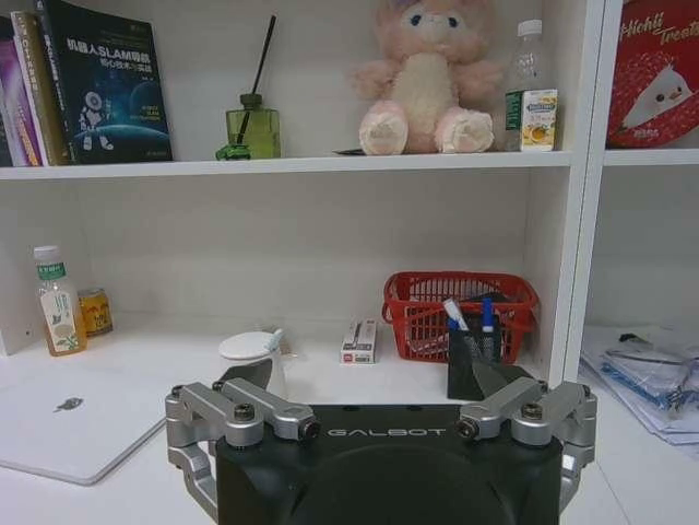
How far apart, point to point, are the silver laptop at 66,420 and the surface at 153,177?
516 millimetres
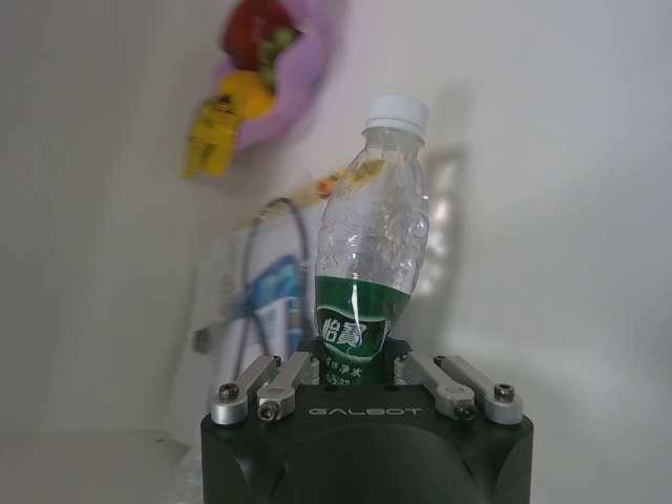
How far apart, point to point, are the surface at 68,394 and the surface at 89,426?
43 millimetres
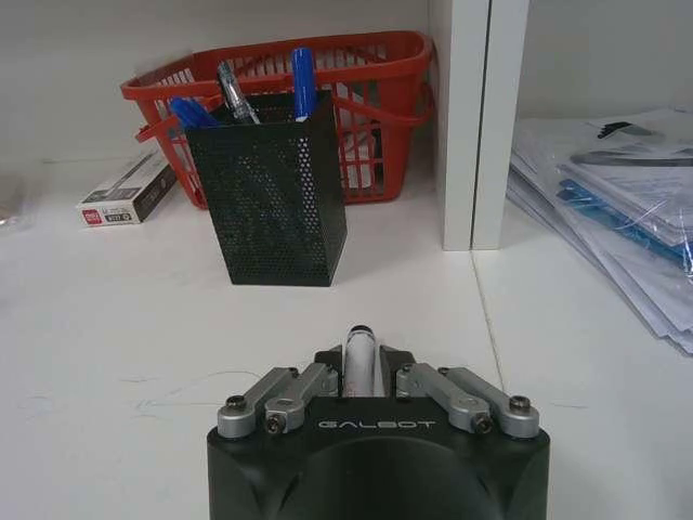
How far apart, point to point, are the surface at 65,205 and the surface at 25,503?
340 millimetres
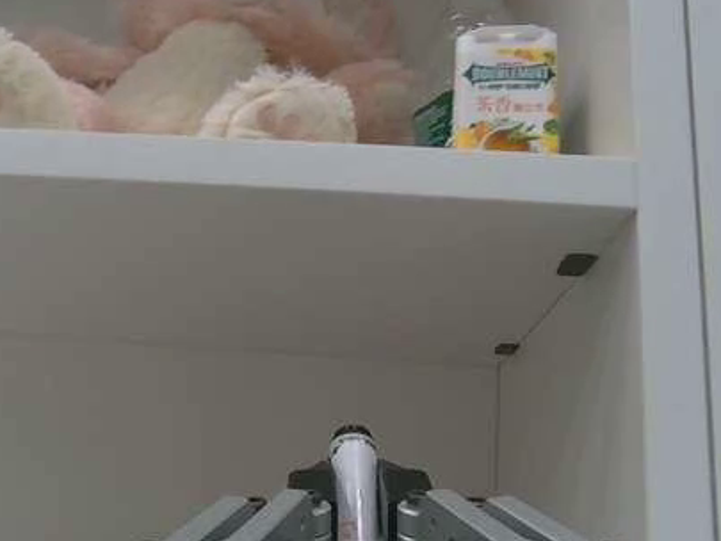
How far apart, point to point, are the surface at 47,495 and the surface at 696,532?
372 millimetres
